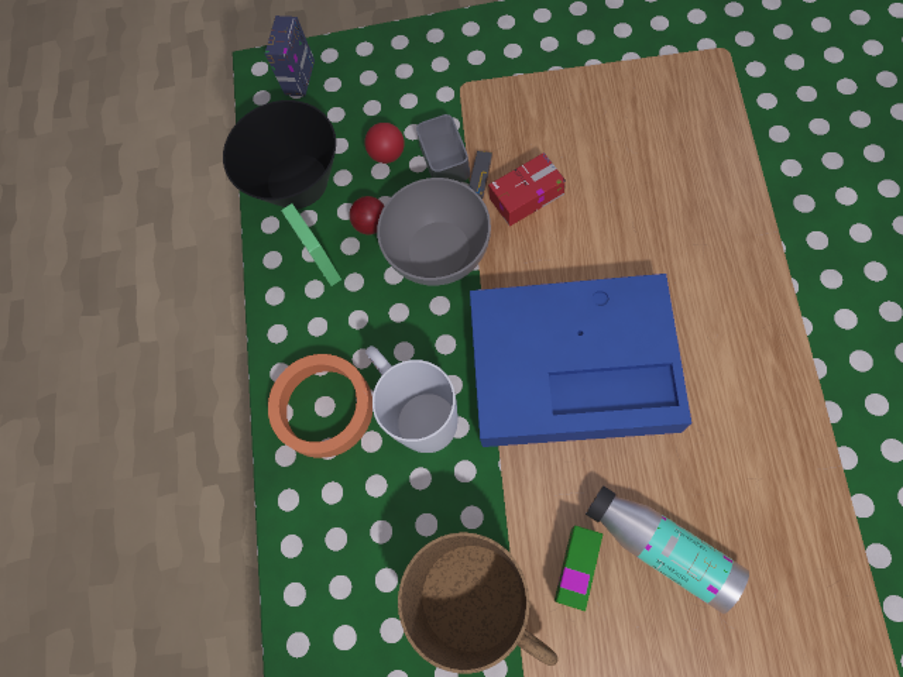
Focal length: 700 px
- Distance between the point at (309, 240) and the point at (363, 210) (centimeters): 7.9
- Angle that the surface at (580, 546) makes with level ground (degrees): 0
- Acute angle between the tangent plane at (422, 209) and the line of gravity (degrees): 35
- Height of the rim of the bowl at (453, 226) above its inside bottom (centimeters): 4.7
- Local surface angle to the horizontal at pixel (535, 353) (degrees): 0
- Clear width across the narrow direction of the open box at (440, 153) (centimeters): 3.7
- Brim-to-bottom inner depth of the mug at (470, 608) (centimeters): 9.3
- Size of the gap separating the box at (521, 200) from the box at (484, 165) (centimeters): 0.7
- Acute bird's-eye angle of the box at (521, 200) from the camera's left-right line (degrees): 31
